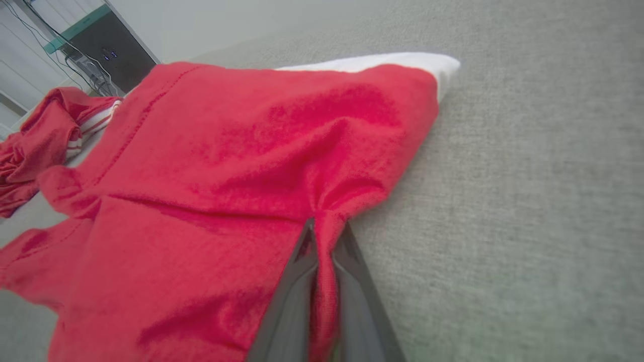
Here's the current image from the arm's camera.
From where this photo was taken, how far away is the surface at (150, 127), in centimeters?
The distance between the lens and the surface at (150, 127) is 14.0 cm.
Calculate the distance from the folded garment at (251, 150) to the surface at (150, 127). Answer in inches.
Between the folded garment at (251, 150) and the surface at (150, 127), the distance is 2.9 in.
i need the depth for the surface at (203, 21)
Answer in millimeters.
The z-distance from the camera to the surface at (203, 21) is 702 mm.
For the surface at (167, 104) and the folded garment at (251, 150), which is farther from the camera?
From the camera's viewpoint, the farther of the surface at (167, 104) and the folded garment at (251, 150) is the surface at (167, 104).
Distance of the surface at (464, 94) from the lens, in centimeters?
In this image, the depth of the surface at (464, 94) is roughly 10.3 cm.
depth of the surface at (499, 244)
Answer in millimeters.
From the viewpoint of this photo, the surface at (499, 244) is 68 mm away.
